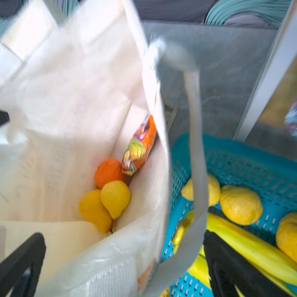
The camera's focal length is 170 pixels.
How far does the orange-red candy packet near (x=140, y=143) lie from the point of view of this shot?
Maybe 11.5 inches.
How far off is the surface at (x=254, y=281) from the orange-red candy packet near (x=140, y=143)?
Somewhere around 9.2 inches.
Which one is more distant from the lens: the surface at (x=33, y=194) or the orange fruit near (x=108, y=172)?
I'd go with the orange fruit near (x=108, y=172).
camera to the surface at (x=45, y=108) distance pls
Around 10.7 inches.
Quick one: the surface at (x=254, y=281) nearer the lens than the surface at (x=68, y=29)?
Yes
